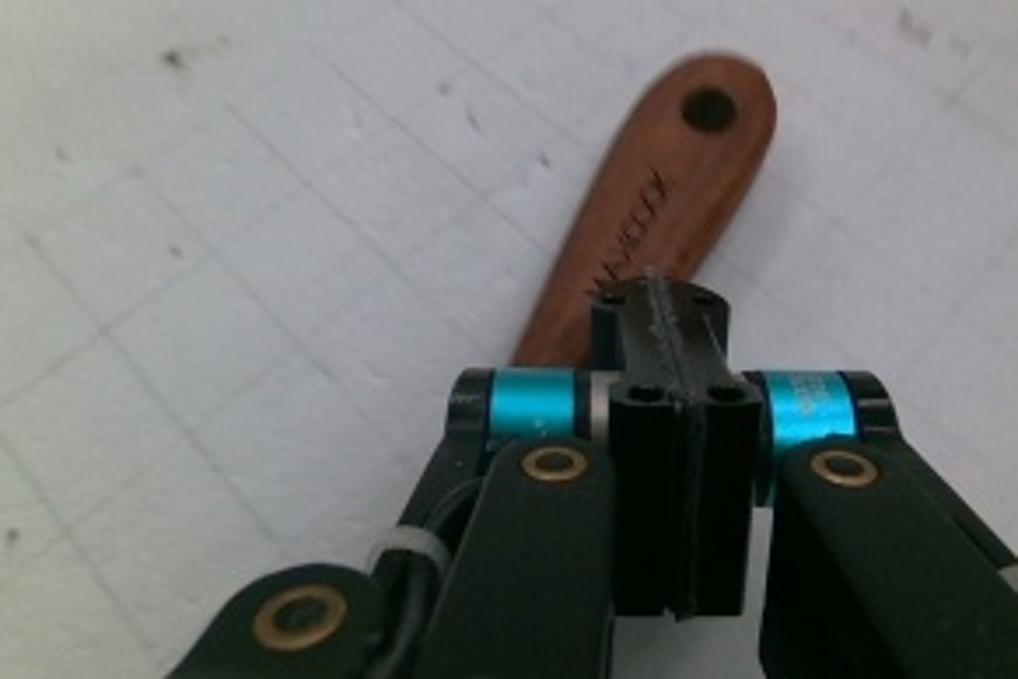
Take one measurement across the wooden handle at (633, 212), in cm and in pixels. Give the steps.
Physical size ~ 2.1 cm
Opposite edges: (591, 189), (704, 251)
Apparent size = sqrt((704 - 591)**2 + (251 - 189)**2) = 129 px
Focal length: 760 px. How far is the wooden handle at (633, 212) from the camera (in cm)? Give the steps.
Distance = focal length * physical size / apparent size = 760 * 2.1 / 129 = 12.4 cm
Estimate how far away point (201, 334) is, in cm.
11.9
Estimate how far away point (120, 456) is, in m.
0.110
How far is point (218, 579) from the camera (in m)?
0.103
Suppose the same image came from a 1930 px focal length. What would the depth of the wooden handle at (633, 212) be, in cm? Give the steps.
Distance = focal length * physical size / apparent size = 1930 * 2.1 / 129 = 31.4 cm
